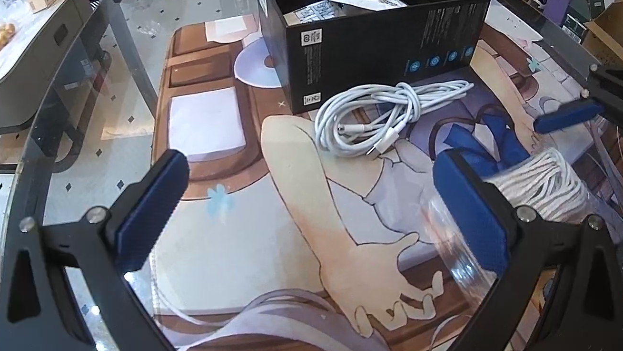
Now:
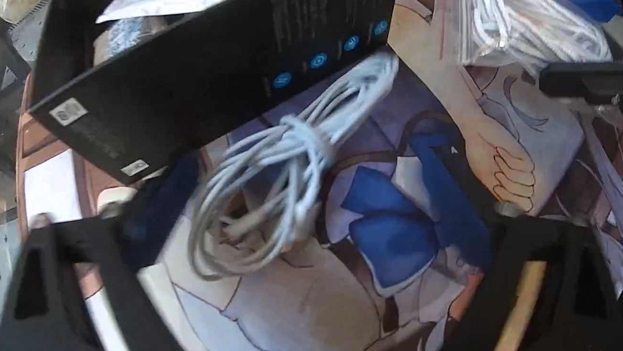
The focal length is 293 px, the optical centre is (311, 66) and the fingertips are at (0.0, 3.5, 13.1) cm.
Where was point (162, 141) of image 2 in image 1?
[337, 83]
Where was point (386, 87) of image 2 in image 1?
[469, 86]
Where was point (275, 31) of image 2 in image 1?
[424, 32]
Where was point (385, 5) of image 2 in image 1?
[474, 38]
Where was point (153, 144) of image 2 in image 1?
[334, 83]
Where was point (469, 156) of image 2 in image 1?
[517, 132]
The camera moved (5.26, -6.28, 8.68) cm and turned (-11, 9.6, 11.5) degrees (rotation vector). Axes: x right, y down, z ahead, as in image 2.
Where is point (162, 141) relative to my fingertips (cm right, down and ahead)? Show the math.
Match in image 1: (337, 83)
Lens distortion: too large to triangulate
Estimated depth ~ 11.7 cm
Right of the camera ~ -6.8 cm
Down from the camera ~ 3.4 cm
From the fingertips = (right, down, depth) - fingertips = (-6.8, 3.4, 11.7) - (0.0, 3.5, 13.1) = (-6.8, -0.1, -1.4) cm
Would the fingertips close on that exact spot? no
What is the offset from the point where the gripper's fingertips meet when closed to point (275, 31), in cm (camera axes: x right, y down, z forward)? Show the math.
Match in image 1: (424, 32)
Lens distortion: too large to triangulate
Estimated depth ~ 11.7 cm
Right of the camera = (x - centre x) * depth / focal length = (275 - 311) * 11.7 / 293 = -1.4 cm
Down from the camera = (y - centre y) * depth / focal length = (31 - 66) * 11.7 / 293 = -1.4 cm
From the fingertips = (right, down, depth) - fingertips = (-1.4, -1.4, 11.7) - (0.0, 3.5, 13.1) = (-1.4, -4.9, -1.4) cm
Would the fingertips close on that exact spot? no
